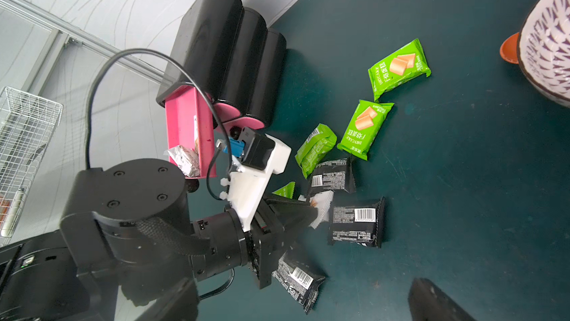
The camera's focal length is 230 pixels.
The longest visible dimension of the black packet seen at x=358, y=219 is 7.1cm.
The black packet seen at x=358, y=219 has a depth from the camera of 28.0cm.
